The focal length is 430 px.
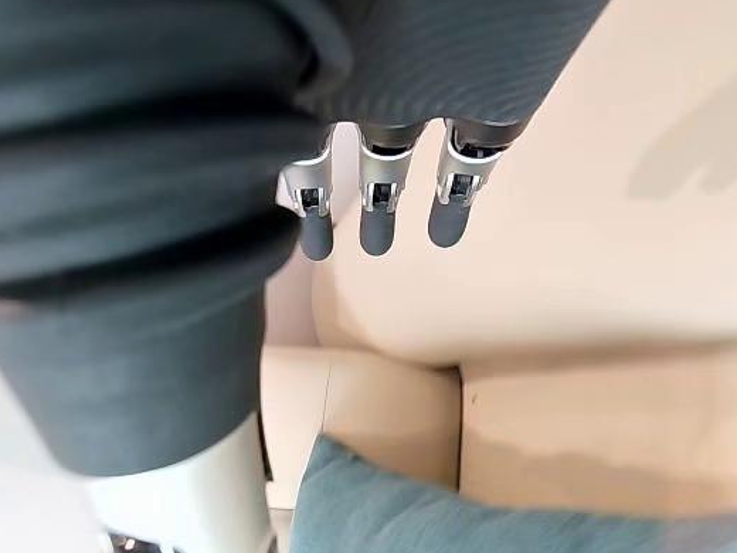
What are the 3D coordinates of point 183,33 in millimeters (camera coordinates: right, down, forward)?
(-19, -25, 43)

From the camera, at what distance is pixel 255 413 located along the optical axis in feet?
0.271

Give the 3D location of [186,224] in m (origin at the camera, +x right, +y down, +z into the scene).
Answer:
(-0.023, -0.006, 0.053)

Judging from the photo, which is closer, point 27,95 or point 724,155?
point 27,95

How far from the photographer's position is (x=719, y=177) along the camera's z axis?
0.571ft

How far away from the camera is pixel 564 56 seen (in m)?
0.074

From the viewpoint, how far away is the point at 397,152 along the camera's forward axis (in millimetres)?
146

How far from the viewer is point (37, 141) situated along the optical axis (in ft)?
0.141

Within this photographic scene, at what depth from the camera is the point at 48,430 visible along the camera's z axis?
0.065 metres

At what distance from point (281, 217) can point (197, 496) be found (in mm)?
57

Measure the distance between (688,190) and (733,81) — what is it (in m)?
0.044

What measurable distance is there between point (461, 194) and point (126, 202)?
12.0 cm

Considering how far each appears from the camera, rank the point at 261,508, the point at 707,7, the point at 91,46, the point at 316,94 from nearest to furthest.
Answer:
the point at 91,46 → the point at 316,94 → the point at 261,508 → the point at 707,7

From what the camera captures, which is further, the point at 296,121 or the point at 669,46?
the point at 669,46

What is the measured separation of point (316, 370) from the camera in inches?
22.15

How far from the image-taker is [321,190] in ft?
0.473

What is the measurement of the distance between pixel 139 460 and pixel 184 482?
0.011 meters
